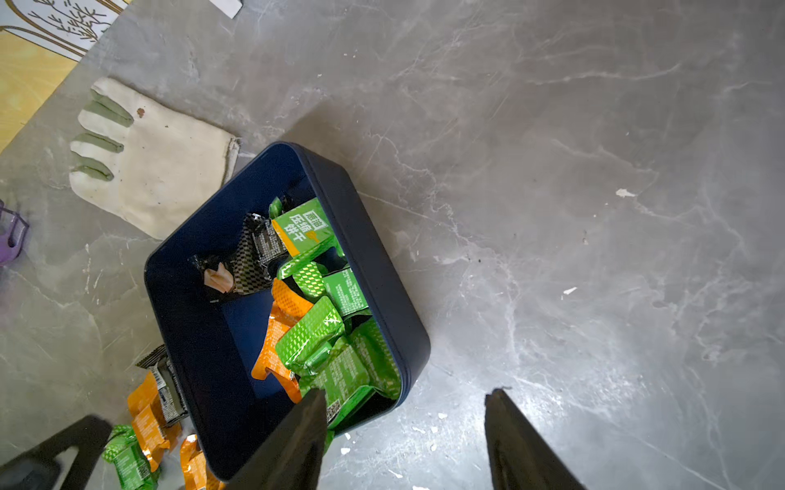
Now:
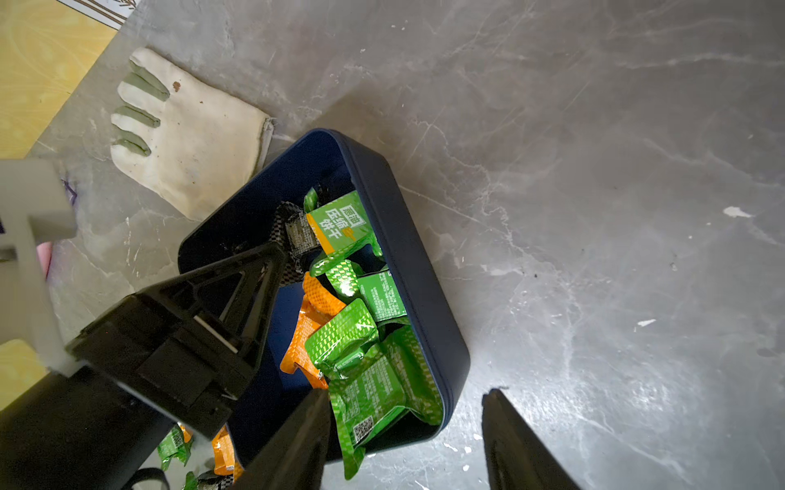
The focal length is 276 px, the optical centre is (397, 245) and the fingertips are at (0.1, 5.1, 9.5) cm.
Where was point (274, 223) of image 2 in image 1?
[242, 234]
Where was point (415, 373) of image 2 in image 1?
[378, 357]
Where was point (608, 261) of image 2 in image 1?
[536, 242]
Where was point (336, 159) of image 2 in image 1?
[298, 170]
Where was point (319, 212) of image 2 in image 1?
[284, 218]
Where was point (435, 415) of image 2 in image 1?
[397, 391]
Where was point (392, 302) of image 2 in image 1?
[355, 296]
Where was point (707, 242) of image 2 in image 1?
[607, 219]
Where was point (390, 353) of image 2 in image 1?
[356, 343]
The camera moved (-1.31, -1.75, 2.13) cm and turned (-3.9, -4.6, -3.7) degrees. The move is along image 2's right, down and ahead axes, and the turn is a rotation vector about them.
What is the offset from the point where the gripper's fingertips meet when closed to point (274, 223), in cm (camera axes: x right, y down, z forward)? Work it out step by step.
Same point in image 1: (242, 234)
Lens distortion: small, but non-square pixels can throw off triangulation
Depth by eye ≈ 24.7 cm
Right of the camera ≈ -11.0 cm
Down from the camera ≈ -1.8 cm
From the fingertips = (right, down, depth) − fingertips = (-11.0, -1.8, 24.7) − (0.1, 5.1, 9.5) = (-11.1, -6.9, 15.2) cm
Is that point where the fingertips would close? no
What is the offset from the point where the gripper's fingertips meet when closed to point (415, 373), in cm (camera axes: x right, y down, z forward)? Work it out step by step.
Same point in image 1: (378, 357)
Lens distortion: small
With the camera's turn undone = (378, 357) rotated by (3.9, 4.6, 3.7) degrees = (394, 335)
Shift in y = 335 − 373 = -38 px
Pixels from centre = 335 − 245 = 90 px
Depth = (focal length × move down − pixels from centre × move ahead) ÷ shift = (276 × (-1.75) − 90 × 2.13) ÷ (-38) = (-483 − 191.7) ÷ (-38) = -674.7 ÷ (-38) = 17.8 cm
Right of the camera ≈ 1.2 cm
Down from the camera ≈ 7.7 cm
From the fingertips = (right, down, depth) − fingertips = (1.2, 7.7, 17.8) − (0.1, 5.1, 9.5) = (1.1, 2.6, 8.3) cm
Is that point where the fingertips would close? no
